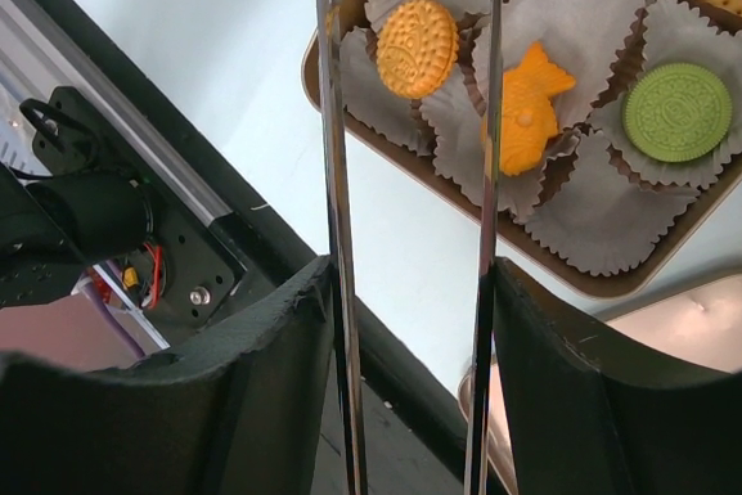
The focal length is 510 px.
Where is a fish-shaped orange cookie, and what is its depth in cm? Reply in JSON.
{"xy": [533, 81], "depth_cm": 23.6}
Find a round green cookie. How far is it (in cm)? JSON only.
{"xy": [678, 107], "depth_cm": 22.2}
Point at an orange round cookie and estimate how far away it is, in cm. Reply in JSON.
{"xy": [418, 35], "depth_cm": 23.7}
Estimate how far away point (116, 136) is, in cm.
36.2
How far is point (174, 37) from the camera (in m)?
0.329
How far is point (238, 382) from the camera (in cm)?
6.7
